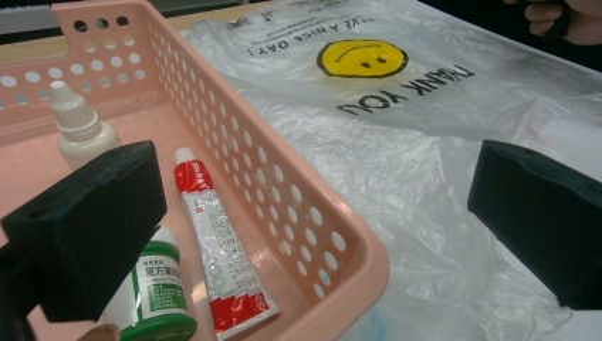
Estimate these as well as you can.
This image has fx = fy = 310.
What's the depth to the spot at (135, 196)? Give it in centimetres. 7.1
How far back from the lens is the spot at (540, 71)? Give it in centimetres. 39.2
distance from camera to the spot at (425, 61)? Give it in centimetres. 37.3
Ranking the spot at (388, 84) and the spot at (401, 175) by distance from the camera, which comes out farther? spot at (388, 84)
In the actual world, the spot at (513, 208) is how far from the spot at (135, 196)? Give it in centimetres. 9.0
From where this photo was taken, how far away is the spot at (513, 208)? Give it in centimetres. 7.4
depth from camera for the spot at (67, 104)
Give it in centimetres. 16.0
